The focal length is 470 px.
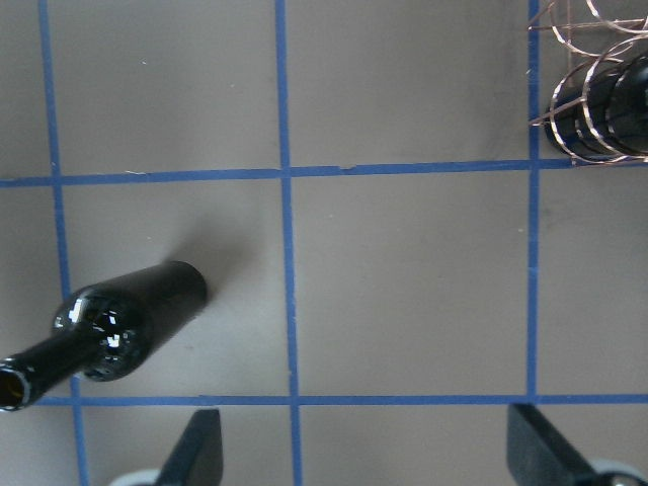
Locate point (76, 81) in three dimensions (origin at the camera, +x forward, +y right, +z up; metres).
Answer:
(0.475, -0.258, 0.162)

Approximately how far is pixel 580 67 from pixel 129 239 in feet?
1.569

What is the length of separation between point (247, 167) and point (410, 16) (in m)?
0.215

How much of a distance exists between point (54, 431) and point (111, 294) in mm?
288

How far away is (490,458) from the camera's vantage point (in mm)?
488

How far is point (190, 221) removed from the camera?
0.482 m

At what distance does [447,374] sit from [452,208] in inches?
6.72

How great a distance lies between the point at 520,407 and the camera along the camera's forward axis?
13.9 cm

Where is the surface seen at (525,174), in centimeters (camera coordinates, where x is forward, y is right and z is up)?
(45.7, 19.1, 6.4)

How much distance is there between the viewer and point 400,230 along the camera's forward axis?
0.470 m

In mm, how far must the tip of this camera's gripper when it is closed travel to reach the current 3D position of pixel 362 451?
375

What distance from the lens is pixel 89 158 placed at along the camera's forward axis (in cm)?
48.2

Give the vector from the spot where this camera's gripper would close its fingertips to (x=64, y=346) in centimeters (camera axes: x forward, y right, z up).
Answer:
(12.4, -17.2, -0.5)

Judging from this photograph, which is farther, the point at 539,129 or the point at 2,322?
the point at 2,322

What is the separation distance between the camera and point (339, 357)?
48.7 cm

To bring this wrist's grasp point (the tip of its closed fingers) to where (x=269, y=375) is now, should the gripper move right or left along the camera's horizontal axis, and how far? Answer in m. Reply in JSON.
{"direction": "left", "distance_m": 0.074}

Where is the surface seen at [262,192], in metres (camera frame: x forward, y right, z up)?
(0.474, -0.068, 0.048)

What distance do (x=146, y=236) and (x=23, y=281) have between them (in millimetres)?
146

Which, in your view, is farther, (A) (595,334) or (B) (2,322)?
(B) (2,322)

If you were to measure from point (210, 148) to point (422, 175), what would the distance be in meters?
0.215

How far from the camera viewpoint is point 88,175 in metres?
0.484

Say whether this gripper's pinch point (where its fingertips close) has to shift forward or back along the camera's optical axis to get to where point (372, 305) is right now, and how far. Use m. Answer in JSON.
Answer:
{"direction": "forward", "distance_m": 0.320}

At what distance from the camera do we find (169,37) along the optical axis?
0.464 meters

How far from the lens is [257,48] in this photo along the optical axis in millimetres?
461
